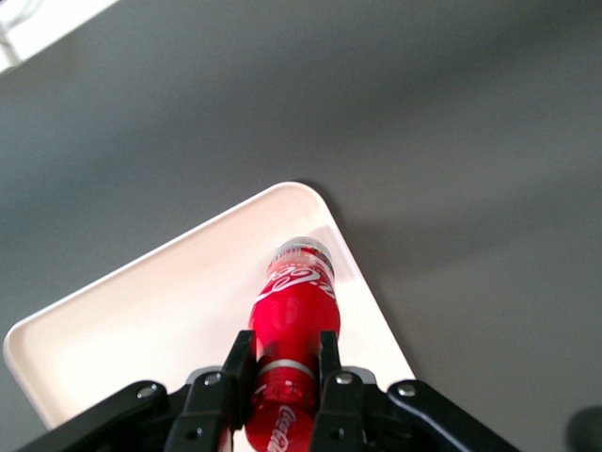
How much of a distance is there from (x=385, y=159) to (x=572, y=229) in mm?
163

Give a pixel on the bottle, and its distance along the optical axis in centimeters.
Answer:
(293,310), 16.3 centimeters

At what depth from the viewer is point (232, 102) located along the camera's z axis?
31.0 cm

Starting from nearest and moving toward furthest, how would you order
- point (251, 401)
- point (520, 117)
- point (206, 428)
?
point (206, 428) < point (251, 401) < point (520, 117)

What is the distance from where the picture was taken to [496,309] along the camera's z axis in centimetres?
31.0

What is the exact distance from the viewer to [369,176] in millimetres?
307

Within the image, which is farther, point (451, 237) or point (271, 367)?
point (451, 237)

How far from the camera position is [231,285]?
0.324 meters

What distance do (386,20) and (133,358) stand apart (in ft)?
1.230

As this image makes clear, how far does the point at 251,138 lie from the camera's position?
312 millimetres

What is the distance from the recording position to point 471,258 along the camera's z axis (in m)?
0.307

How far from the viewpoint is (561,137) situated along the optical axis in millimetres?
288

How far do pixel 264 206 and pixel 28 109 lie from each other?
23.3 cm

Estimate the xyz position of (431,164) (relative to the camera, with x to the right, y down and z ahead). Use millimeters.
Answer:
(105, -52, 302)

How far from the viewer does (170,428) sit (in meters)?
0.080

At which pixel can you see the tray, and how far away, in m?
(160, 321), 0.335 m

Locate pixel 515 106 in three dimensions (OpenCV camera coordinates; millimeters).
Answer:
(169, -96, 289)

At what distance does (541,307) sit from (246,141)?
28.9 cm
